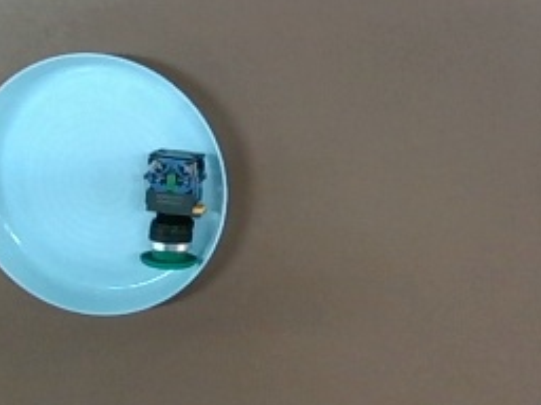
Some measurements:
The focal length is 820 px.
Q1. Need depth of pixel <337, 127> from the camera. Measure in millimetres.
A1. about 556 millimetres

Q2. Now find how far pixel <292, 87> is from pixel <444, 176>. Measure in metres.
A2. about 0.120 metres

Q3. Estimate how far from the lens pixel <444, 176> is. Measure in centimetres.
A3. about 55.1 centimetres

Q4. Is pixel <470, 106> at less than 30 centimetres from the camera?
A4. nope

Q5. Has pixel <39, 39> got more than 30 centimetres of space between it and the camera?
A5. yep

